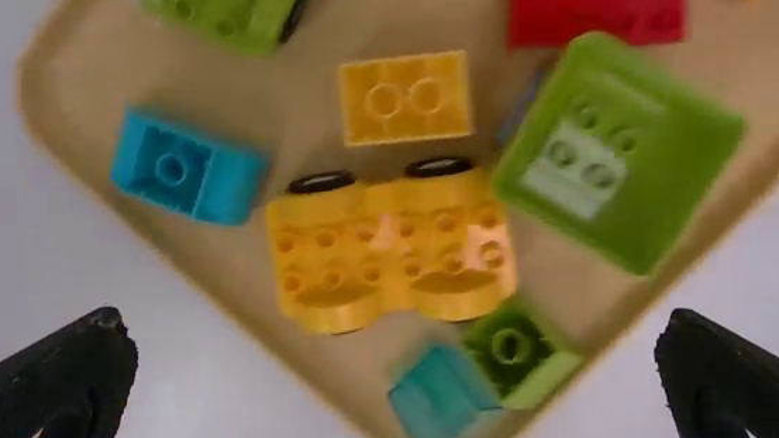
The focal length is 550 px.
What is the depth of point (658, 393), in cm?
23.8
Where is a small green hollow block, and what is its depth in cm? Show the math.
Location: (620, 149)
Edge pixels: (534, 103), (696, 205)
Size in the image = sqrt((696 - 534)^2 + (205 - 103)^2) = 191 px
Actual size ≈ 6.7 cm
Depth = focal length * actual size / size in the image = 550 * 6.7 / 191 = 19.3 cm
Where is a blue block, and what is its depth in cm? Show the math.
Location: (203, 178)
Edge pixels: (118, 148), (256, 195)
Size in the image = sqrt((256 - 118)^2 + (195 - 148)^2) = 146 px
Actual size ≈ 5.9 cm
Depth = focal length * actual size / size in the image = 550 * 5.9 / 146 = 22.2 cm
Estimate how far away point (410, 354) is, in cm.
24.6
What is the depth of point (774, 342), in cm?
23.2
